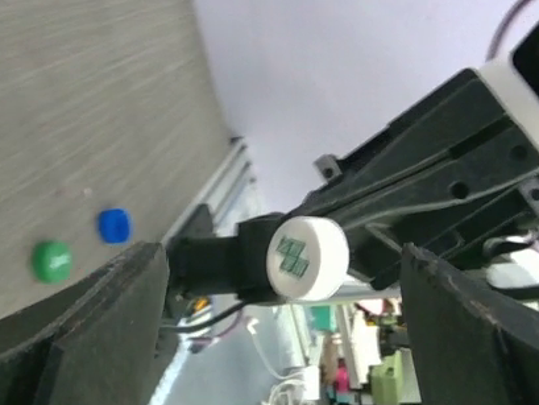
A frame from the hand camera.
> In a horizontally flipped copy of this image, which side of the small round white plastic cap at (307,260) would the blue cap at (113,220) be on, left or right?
Right.
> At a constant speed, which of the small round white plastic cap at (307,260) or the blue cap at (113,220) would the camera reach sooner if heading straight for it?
The small round white plastic cap.
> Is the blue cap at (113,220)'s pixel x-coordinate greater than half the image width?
No.
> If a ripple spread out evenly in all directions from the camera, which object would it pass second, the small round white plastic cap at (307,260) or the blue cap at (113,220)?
The blue cap.
